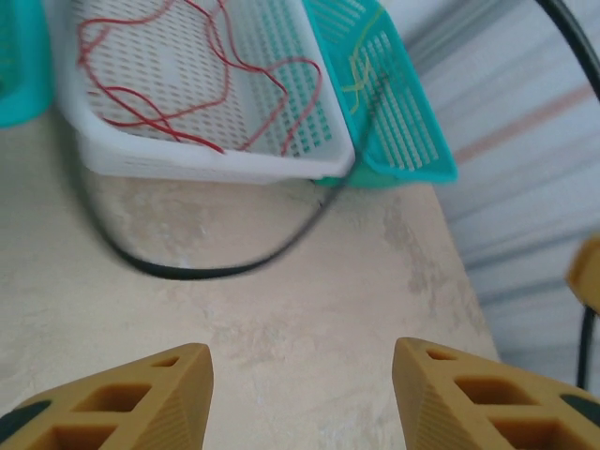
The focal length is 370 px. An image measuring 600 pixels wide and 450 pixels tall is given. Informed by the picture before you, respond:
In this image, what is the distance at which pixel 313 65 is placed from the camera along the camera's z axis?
1.323 feet

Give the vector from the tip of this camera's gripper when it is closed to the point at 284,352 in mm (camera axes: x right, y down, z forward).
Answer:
(-12, 92, 264)

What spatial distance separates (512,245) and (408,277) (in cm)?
29.5

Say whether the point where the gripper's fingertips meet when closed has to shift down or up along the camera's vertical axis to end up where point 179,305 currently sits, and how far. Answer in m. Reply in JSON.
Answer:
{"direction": "down", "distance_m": 0.035}

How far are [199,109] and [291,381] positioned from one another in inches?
11.64

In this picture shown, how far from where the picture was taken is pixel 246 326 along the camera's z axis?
340mm

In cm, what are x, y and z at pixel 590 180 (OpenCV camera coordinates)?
(50.6, -7.3, 62.2)

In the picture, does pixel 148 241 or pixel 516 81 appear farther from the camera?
pixel 516 81

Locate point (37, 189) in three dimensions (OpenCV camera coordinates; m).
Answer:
(-0.191, -0.024, 0.267)

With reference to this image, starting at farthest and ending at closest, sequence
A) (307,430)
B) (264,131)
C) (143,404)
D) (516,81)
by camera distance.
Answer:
(516,81) > (264,131) > (307,430) > (143,404)

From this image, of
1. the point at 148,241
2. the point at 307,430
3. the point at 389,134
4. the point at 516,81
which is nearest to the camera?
the point at 148,241

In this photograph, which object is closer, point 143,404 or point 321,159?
point 143,404

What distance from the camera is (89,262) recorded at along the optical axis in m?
0.272

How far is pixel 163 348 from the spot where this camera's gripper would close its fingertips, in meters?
0.226

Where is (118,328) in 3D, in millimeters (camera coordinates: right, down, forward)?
(-131, 78, 268)

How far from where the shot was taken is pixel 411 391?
0.265ft

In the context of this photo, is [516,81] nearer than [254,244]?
No

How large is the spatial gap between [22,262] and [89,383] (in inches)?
8.88

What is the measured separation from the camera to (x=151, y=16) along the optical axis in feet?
1.308

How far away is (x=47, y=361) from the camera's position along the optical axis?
233 millimetres

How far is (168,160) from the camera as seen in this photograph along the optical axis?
0.231m

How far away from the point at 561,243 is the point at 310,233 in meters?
0.502

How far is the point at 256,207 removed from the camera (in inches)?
15.93

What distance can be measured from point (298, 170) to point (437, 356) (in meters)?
0.243

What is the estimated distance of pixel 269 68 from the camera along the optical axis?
43.6 cm

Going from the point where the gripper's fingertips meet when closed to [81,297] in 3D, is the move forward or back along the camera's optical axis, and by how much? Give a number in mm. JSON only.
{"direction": "forward", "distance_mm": 165}

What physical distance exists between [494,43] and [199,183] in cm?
69.4
